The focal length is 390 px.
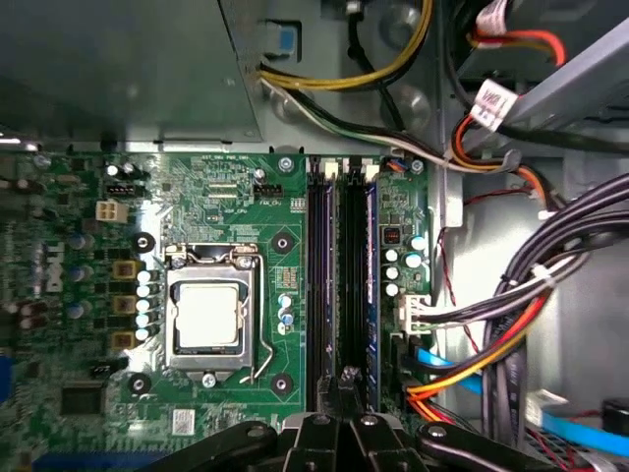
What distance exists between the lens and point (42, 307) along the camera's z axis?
0.667 feet

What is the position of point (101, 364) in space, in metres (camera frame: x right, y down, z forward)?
(-0.113, 0.066, 0.204)

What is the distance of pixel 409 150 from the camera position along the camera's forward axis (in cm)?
21.5

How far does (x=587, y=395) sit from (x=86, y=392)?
0.933ft

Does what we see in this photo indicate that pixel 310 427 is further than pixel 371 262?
No

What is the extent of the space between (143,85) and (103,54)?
0.91 inches

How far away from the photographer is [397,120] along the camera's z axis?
8.89 inches

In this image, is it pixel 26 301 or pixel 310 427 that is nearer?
pixel 310 427

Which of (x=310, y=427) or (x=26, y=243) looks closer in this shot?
(x=310, y=427)

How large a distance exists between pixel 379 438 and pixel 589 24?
0.643 ft

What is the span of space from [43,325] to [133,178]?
9.1 centimetres

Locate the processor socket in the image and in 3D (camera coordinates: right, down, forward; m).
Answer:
[205, 316], at (-0.057, 0.039, 0.202)

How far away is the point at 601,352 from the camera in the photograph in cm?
23.2

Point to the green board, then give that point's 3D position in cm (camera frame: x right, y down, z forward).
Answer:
(225, 196), at (-4.9, -2.4, 21.3)

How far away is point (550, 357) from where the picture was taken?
0.231 m

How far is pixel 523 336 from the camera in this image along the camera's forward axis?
0.532 feet

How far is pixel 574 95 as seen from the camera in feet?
0.417

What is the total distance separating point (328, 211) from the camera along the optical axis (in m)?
0.209

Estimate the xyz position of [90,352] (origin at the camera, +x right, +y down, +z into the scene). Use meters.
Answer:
(-0.119, 0.059, 0.204)
